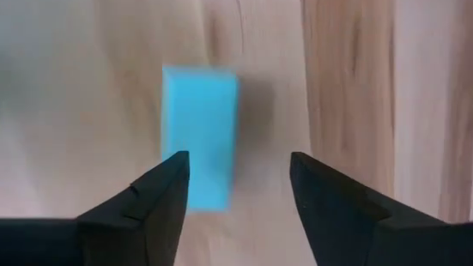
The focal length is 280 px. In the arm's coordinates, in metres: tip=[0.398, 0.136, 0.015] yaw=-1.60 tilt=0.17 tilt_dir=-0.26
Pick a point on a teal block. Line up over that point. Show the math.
Teal block: at (198, 148)
Going straight down, the gripper lands at: (237, 146)
Offset right in the picture ≈ -0.018 m
Offset up in the picture ≈ 0.004 m
Picture right, in the arm's axes = (cos(yaw), sin(yaw)) = (cos(-1.60), sin(-1.60)) = (-0.029, -1.000)
Picture up, in the arm's axes = (-sin(yaw), cos(yaw)) = (1.000, -0.029)
Move = offset right * picture right + offset up * picture up = -0.018 * (-0.029, -1.000) + 0.004 * (1.000, -0.029) = (0.005, 0.018) m
New position = tip + move = (0.398, 0.136) + (0.005, 0.018) = (0.403, 0.154) m
Length of the move = sqrt(0.005^2 + 0.018^2) = 0.019 m
Lined up already (within 0.02 m)? 0.019 < 0.02, so yes
